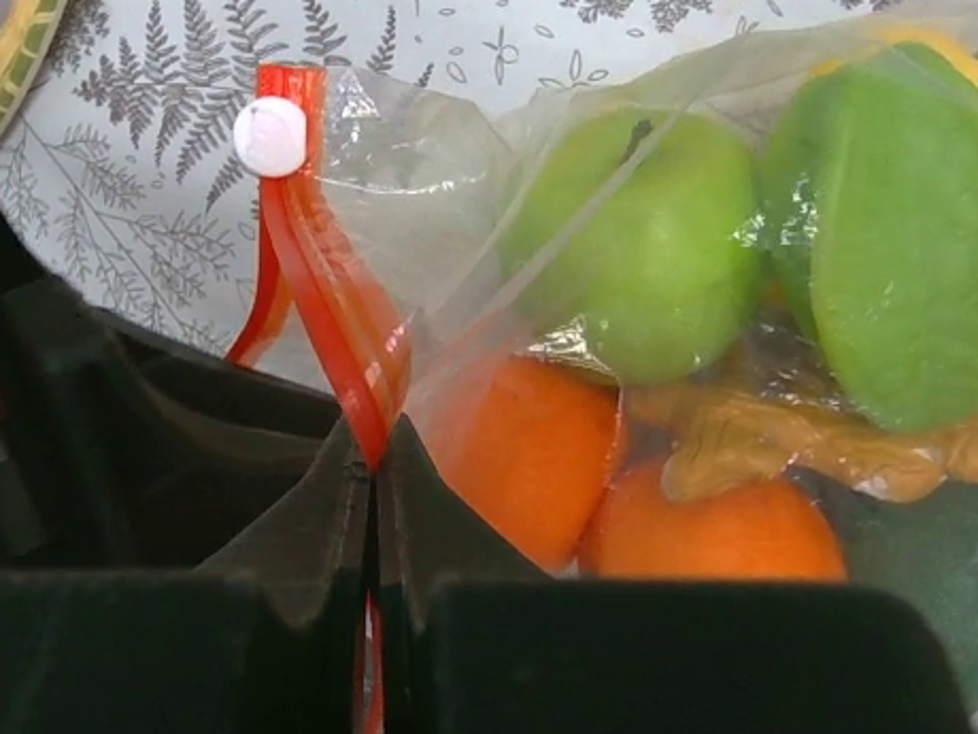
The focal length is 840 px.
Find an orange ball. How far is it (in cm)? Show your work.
Position in the image: (757, 530)
Edges: (594, 519), (828, 525)
Apparent span = √((828 − 594)² + (525 − 519)²) = 234 px
Physical span ≈ 6.2 cm
Distance from the camera = focal length × physical span ÷ apparent span = 840 × 6.2 ÷ 234 = 22.3 cm
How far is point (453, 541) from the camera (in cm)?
8.8
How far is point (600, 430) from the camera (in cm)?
24.7
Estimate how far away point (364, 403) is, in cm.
12.6
